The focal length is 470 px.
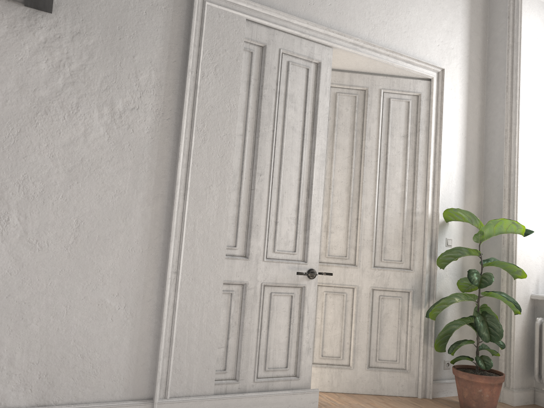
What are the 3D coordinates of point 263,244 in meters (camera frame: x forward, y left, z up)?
(3.44, 0.06, -0.27)

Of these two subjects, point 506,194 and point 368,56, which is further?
point 506,194

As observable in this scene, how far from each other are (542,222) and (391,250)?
57.5 inches

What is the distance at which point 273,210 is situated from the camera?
11.5 ft

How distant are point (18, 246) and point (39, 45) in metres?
1.20

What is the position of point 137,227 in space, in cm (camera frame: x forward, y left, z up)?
(301, 86, -13)

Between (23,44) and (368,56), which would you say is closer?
(23,44)

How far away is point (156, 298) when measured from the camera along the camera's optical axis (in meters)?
3.04

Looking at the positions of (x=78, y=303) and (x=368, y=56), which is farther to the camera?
(x=368, y=56)

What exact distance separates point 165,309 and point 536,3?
14.3 feet

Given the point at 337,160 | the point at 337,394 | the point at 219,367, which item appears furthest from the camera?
the point at 337,160

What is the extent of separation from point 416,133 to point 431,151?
0.71 ft

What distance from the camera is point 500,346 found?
3.68 meters

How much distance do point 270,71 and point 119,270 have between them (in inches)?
71.1

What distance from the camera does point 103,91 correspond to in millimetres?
2965

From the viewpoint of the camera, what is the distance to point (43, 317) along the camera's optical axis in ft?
8.98

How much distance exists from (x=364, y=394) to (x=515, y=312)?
139cm

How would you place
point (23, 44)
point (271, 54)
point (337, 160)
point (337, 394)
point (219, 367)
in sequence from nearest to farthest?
point (23, 44)
point (219, 367)
point (271, 54)
point (337, 394)
point (337, 160)

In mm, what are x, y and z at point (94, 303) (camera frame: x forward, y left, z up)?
(2868, 1079, -582)

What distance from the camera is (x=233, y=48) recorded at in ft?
11.2

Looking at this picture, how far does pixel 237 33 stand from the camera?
3.42 m

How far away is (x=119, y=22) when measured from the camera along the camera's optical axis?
3036 mm

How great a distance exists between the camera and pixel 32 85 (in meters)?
2.78
